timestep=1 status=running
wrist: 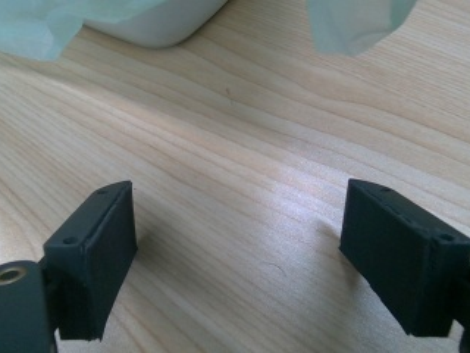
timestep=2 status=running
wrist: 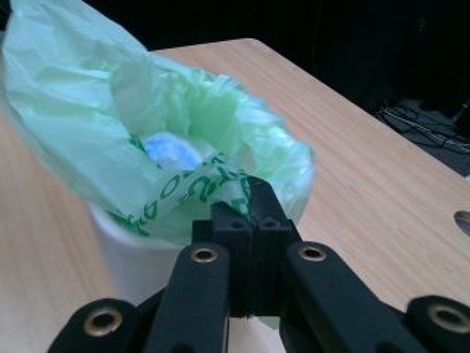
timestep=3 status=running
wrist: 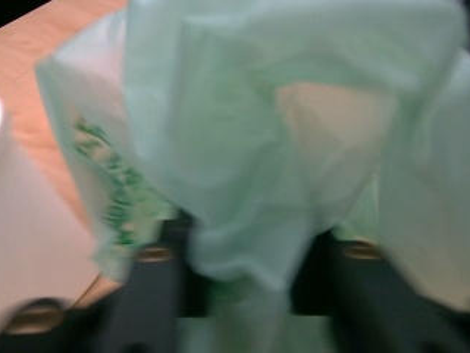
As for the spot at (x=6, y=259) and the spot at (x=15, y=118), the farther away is the spot at (x=15, y=118).
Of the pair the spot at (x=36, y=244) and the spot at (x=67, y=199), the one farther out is the spot at (x=67, y=199).
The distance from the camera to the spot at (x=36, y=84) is 39.6 cm.
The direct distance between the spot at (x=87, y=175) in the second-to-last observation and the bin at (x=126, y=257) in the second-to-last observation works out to 4.5 cm.
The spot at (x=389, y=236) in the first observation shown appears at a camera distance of 7.5 cm.
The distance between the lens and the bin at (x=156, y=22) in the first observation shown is 13.7 cm.
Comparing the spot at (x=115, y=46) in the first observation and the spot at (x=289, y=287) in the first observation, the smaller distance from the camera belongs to the spot at (x=289, y=287) in the first observation.
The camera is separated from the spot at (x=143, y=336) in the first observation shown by 8.9 cm.
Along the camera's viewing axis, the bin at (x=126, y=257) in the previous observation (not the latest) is 14.3 cm out.
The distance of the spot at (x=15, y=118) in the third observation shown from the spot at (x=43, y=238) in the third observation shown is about 26.0 cm.
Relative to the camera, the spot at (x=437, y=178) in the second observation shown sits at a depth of 47.3 cm.
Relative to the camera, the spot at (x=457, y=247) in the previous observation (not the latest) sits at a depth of 38.5 cm.
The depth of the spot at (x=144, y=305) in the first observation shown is 9.3 cm.
